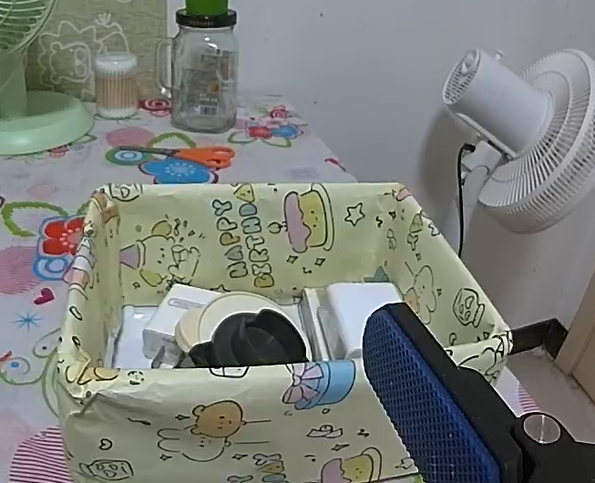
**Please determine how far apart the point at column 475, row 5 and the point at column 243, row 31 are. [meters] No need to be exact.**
0.40 meters

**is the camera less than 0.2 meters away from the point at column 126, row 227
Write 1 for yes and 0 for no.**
0

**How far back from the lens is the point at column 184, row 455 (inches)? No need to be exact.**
Roughly 9 inches from the viewpoint.

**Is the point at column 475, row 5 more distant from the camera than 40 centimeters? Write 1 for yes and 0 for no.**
1

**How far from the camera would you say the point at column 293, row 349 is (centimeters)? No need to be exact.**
Its depth is about 30 centimeters.

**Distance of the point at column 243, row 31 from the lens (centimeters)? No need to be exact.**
Roughly 74 centimeters.

